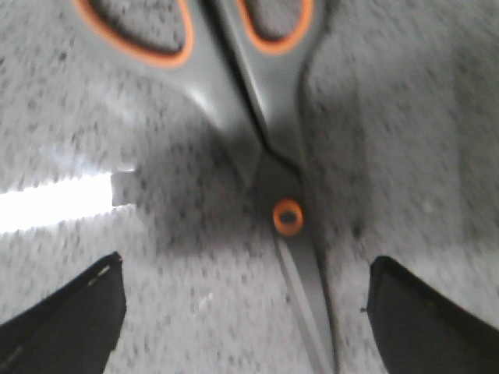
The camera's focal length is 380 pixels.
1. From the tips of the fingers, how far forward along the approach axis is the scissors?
3.1 cm.
